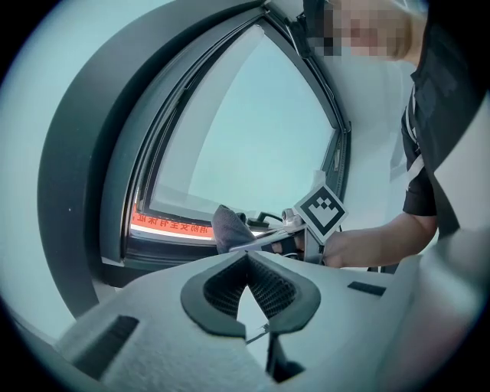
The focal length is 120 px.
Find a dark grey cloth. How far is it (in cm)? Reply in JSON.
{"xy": [230, 229], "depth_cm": 19.5}
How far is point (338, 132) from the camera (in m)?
0.622
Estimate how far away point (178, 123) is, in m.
0.239
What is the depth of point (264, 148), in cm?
41.1
